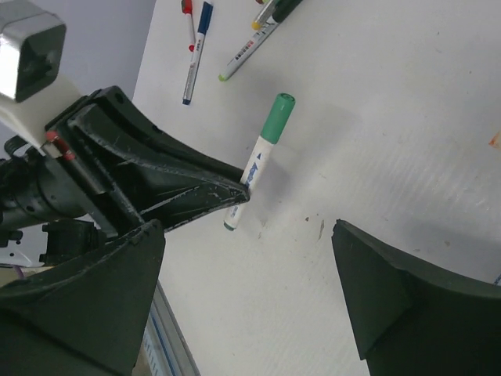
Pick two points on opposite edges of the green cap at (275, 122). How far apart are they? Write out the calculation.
Real span ≈ 3.1 cm
Edge pixels: (268, 140), (288, 94)
Apparent span = √((288 − 268)² + (140 − 94)²) = 50 px
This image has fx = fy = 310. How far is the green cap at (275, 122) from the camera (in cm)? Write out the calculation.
Distance = focal length × real span / apparent span = 310 × 3.1 / 50 = 19.2 cm
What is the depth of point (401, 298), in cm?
8.2
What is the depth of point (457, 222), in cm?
15.9
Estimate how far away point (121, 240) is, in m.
0.112
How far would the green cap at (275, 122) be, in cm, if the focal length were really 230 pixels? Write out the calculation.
Distance = focal length × real span / apparent span = 230 × 3.1 / 50 = 14.3 cm
